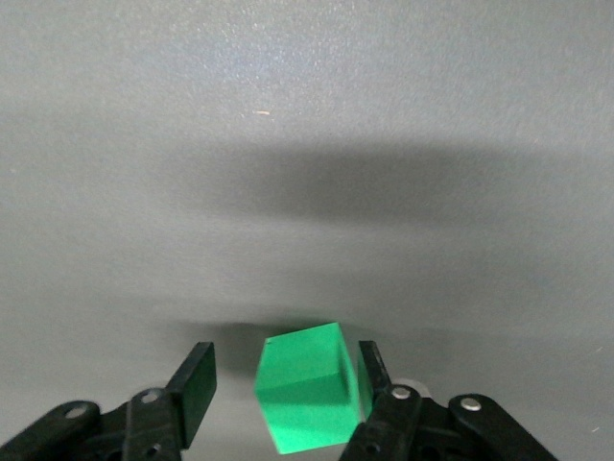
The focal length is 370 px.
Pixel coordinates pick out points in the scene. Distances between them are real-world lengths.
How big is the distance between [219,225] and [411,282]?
87 millimetres

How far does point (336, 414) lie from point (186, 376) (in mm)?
58

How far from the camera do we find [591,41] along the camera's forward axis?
0.426 feet

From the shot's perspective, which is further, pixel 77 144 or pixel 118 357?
pixel 118 357

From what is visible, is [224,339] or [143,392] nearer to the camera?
[143,392]

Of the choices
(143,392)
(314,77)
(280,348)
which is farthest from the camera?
(280,348)

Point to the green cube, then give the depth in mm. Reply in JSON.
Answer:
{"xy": [307, 386], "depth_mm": 140}

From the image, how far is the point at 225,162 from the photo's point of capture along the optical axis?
0.493 ft

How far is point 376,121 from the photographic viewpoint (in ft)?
0.467

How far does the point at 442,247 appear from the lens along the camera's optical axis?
0.156 metres

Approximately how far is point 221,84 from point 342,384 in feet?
0.403

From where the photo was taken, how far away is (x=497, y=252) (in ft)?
0.511

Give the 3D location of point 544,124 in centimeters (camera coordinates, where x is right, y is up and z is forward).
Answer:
(8.9, 4.2, 13.9)

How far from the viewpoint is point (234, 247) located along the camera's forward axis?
0.161 metres

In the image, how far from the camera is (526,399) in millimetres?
176

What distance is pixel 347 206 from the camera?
15.3 cm

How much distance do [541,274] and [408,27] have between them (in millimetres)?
114

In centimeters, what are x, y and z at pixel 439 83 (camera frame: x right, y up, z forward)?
(4.8, 5.6, 13.7)
